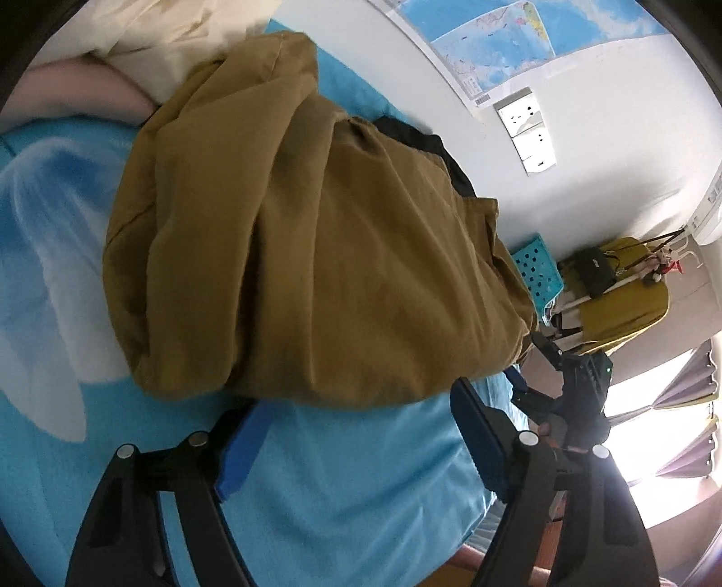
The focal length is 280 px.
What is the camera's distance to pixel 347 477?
0.13 metres

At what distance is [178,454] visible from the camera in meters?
0.06

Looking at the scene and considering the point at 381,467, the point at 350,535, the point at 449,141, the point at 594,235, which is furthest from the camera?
the point at 594,235

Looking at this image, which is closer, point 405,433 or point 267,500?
point 267,500

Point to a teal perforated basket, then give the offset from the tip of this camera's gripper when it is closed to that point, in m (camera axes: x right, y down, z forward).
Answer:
(536, 270), offset (0.584, -0.170, 0.664)

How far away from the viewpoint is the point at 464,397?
0.10 metres

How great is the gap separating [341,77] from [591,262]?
1.17 m

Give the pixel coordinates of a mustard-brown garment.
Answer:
(315, 252)

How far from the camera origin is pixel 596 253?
872mm

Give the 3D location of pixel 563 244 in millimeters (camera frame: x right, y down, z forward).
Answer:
(804, -268, 878)

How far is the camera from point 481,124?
0.39 m

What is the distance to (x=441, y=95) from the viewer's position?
331mm

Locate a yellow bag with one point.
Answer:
(622,294)

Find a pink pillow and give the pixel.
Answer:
(67, 90)

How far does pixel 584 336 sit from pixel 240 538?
125.5cm

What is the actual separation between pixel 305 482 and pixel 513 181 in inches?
27.39

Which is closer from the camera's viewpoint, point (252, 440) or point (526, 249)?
point (252, 440)

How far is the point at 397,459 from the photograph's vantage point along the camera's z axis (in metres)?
0.16

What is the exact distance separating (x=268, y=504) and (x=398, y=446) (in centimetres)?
9.7

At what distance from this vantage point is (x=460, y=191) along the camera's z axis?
465 millimetres

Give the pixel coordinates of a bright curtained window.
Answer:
(667, 428)

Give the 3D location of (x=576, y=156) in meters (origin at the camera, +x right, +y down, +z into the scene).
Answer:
(0.513, -0.369, 0.442)

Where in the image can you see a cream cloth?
[180,40]
